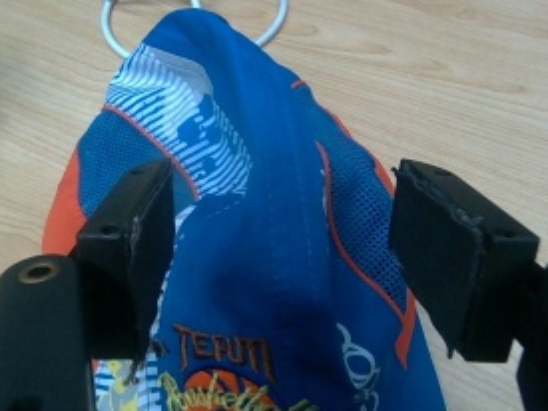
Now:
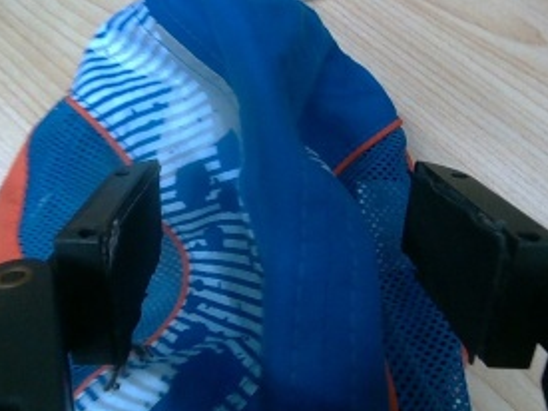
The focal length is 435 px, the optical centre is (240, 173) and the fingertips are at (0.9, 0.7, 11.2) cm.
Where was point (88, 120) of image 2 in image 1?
[122, 116]
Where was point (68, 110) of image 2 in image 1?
[108, 112]
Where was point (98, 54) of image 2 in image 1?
[117, 85]
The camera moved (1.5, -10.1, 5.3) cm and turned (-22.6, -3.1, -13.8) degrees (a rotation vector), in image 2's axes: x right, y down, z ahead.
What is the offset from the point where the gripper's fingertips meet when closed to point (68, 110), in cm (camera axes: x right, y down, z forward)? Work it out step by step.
In image 1: (108, 112)
Lens distortion: small
With the camera's turn undone = (108, 112) rotated by (22.6, 3.1, 13.8) degrees = (158, -114)
Disparity in y = -114 − 110 = -224 px
Pixels from centre = -114 − 173 = -287 px
Depth = (focal length × move down − pixels from centre × move ahead) / disparity = (435 × (-10.1) − (-287) × 5.3) / (-224) = (-4393.5 − (-1521.1)) / (-224) = -2872.4 / (-224) = 12.8 cm
Right of the camera = (x − centre x) × depth / focal length = (68 − 240) × 12.8 / 435 = -5.1 cm
Down from the camera = (y − centre y) × depth / focal length = (110 − 173) × 12.8 / 435 = -1.9 cm
From the fingertips = (right, down, depth) − fingertips = (-5.1, -1.9, 12.8) − (0.9, 0.7, 11.2) = (-6.0, -2.6, 1.6) cm
If I closed now, would that point be between the fingertips? no
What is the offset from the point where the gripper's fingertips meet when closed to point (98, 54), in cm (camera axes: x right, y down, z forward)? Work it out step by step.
In image 1: (117, 85)
Lens distortion: small
With the camera's turn undone = (117, 85) rotated by (22.6, 3.1, 13.8) degrees = (173, -148)
Disparity in y = -148 − 54 = -202 px
Pixels from centre = -148 − 173 = -321 px
Depth = (focal length × move down − pixels from centre × move ahead) / disparity = (435 × (-10.1) − (-321) × 5.3) / (-202) = (-4393.5 − (-1701.3)) / (-202) = -2692.2 / (-202) = 13.3 cm
Right of the camera = (x − centre x) × depth / focal length = (98 − 240) × 13.3 / 435 = -4.3 cm
Down from the camera = (y − centre y) × depth / focal length = (54 − 173) × 13.3 / 435 = -3.6 cm
From the fingertips = (right, down, depth) − fingertips = (-4.3, -3.6, 13.3) − (0.9, 0.7, 11.2) = (-5.2, -4.3, 2.1) cm
If I closed now, would that point be between the fingertips? no
